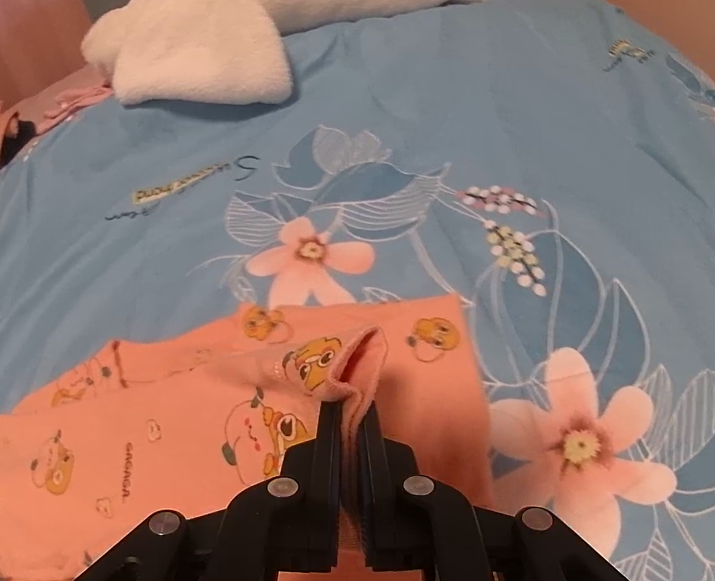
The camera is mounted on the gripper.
Question: Let me know the depth of the white plush goose at 273,5. Answer in mm.
Answer: The camera is 359 mm from the white plush goose at 273,5.

Question: Which would the camera see as farther away: pixel 393,558 or pixel 354,250?
Answer: Pixel 354,250 sits farther back.

Question: Estimate the distance that separates pixel 674,309 and the white plush goose at 273,5. Answer in mm.
Answer: Roughly 491 mm.

Question: Estimate the distance between the camera and pixel 456,339. Answer in mm.
Answer: Approximately 189 mm.

Question: Is pixel 589,364 at less than 100 mm from the camera?
Answer: no

Question: Can you tell how far pixel 395,117 is from the camera? Answer in mm.
Answer: I'd say 326 mm.

Question: Distance between pixel 456,339 and pixel 173,164 please
Answer in mm.
Answer: ~361 mm

